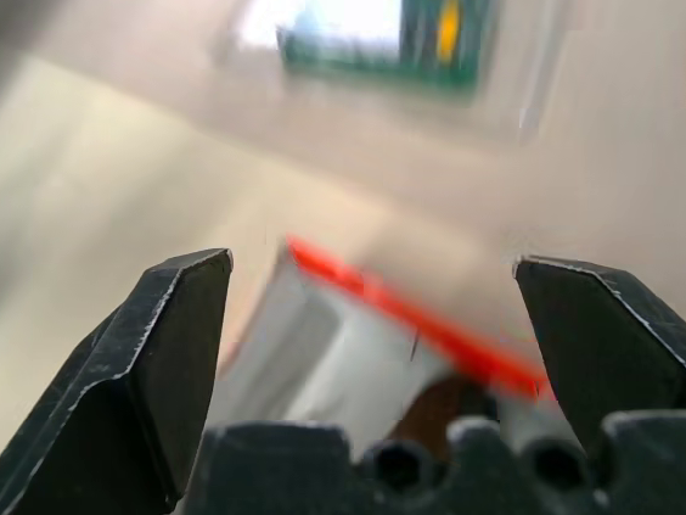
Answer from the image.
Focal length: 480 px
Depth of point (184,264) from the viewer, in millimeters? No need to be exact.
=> 81mm
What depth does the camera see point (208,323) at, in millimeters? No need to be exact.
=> 86mm
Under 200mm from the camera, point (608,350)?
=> yes
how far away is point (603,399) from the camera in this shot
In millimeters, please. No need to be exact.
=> 74mm
